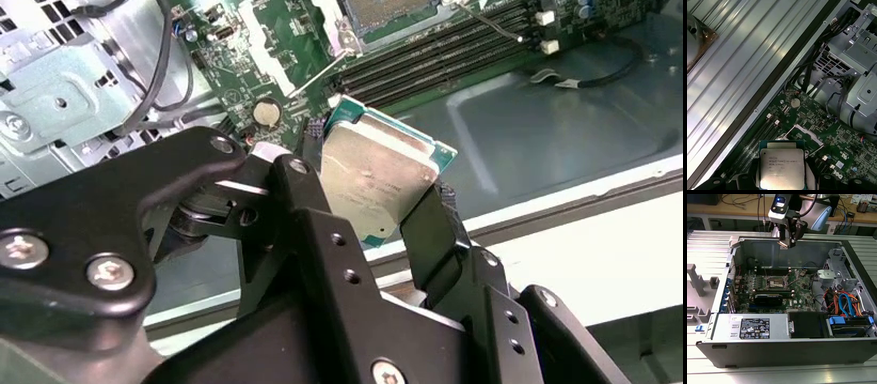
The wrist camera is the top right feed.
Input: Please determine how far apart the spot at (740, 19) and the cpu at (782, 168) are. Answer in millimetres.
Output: About 356 mm
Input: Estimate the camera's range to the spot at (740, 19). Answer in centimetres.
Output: About 37.7 cm
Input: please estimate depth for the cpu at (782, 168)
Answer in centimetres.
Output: About 15.2 cm
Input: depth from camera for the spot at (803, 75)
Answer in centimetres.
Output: About 35.8 cm
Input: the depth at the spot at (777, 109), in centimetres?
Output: About 33.1 cm
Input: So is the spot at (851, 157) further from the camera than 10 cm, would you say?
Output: Yes
